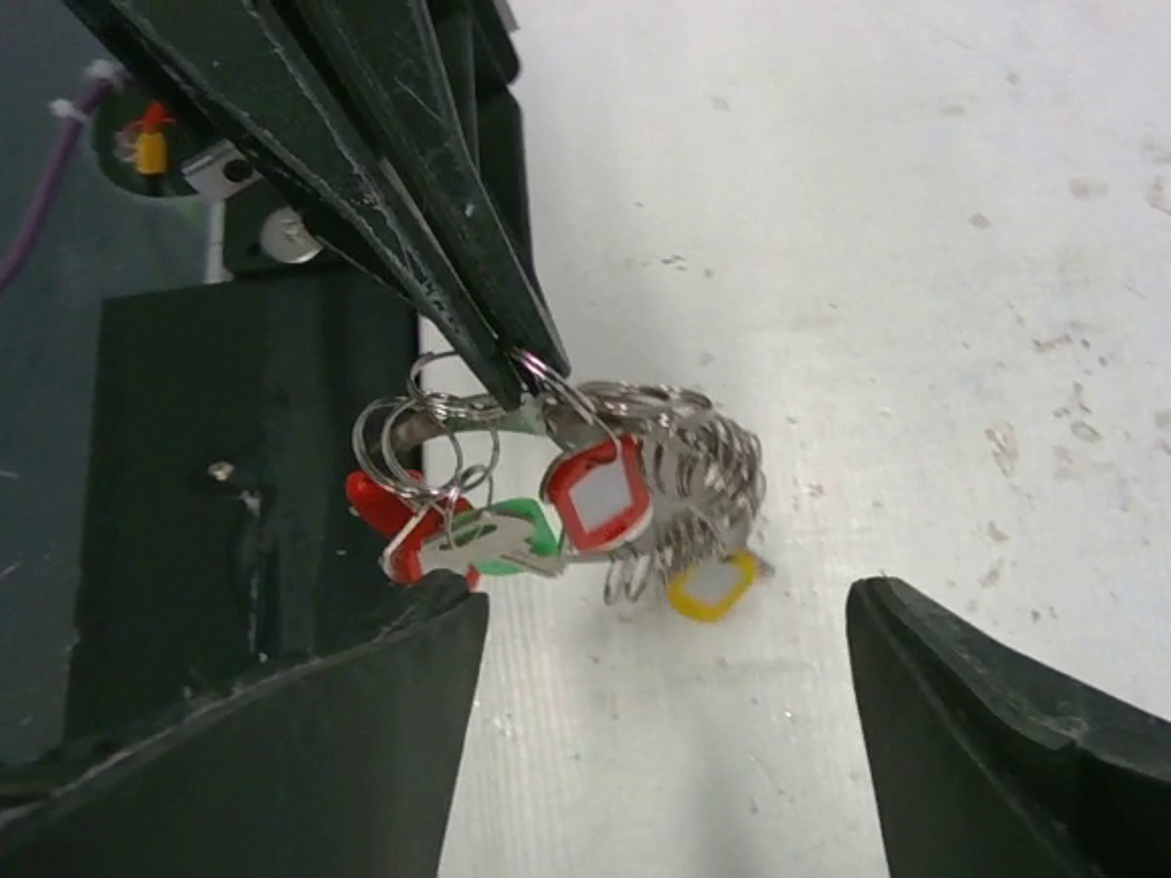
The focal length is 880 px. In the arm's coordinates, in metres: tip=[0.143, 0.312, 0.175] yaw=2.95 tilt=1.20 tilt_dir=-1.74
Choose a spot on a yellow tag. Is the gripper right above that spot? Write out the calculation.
Yellow tag: pixel (712, 585)
Going straight down, the gripper lands at: (697, 692)
Offset right in the image ≈ 0.006 m
Offset up in the image ≈ 0.039 m
Image right, in the arm's axes = (cos(yaw), sin(yaw)) = (cos(2.95), sin(2.95)) = (-0.982, 0.190)
Image up, in the arm's axes = (-sin(yaw), cos(yaw)) = (-0.190, -0.982)
Move = offset right × image right + offset up × image up = 0.006 × (-0.982, 0.190) + 0.039 × (-0.190, -0.982) = (-0.013, -0.037) m
Goal = tip + move = (0.143, 0.312) + (-0.013, -0.037) = (0.130, 0.275) m
Distance to move = √((-0.013)² + (-0.037)²) = 0.039 m
Lined up (within 0.02 m)? 0.039 ≥ 0.02, so no
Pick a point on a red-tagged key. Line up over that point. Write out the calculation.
Red-tagged key: pixel (593, 486)
Going straight down, the gripper lands at: (697, 692)
Offset right in the image ≈ -0.015 m
Offset up in the image ≈ 0.025 m
Image right, in the arm's axes = (cos(yaw), sin(yaw)) = (cos(2.95), sin(2.95)) = (-0.982, 0.190)
Image up, in the arm's axes = (-sin(yaw), cos(yaw)) = (-0.190, -0.982)
Move = offset right × image right + offset up × image up = -0.015 × (-0.982, 0.190) + 0.025 × (-0.190, -0.982) = (0.010, -0.027) m
Goal = tip + move = (0.143, 0.312) + (0.010, -0.027) = (0.153, 0.285) m
Distance to move = √(0.010² + (-0.027)²) = 0.029 m
Already lined up (within 0.02 m)? 0.029 ≥ 0.02, so no
